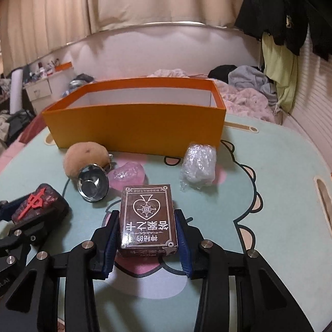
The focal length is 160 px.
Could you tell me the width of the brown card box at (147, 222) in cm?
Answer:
3.8
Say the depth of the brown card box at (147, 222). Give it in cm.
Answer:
10.3
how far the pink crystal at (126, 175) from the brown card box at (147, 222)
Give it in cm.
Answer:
6.2
